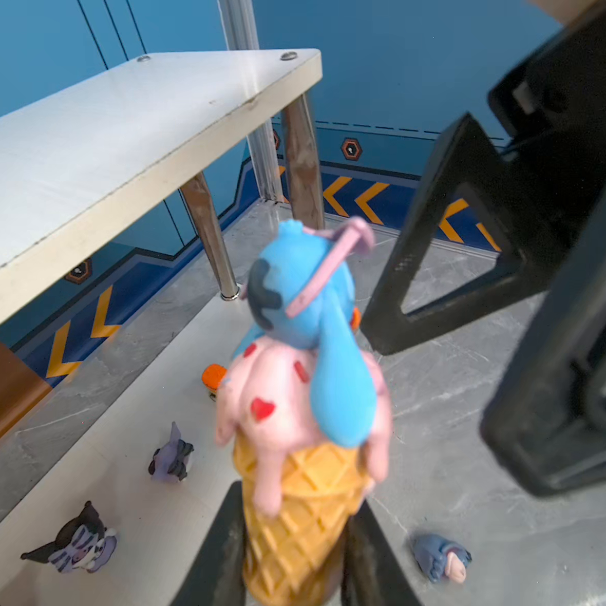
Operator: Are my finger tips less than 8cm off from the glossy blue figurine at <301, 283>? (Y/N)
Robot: Y
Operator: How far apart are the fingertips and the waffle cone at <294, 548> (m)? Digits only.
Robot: 0.031
